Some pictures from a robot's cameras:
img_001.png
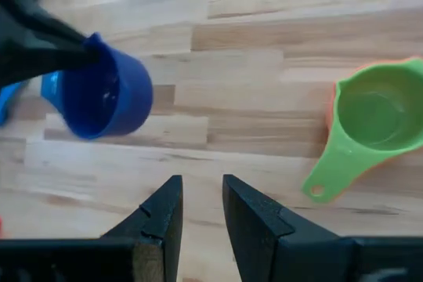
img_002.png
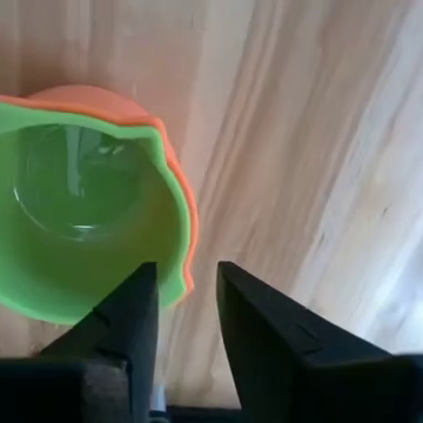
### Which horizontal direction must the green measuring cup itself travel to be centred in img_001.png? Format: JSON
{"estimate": "left"}

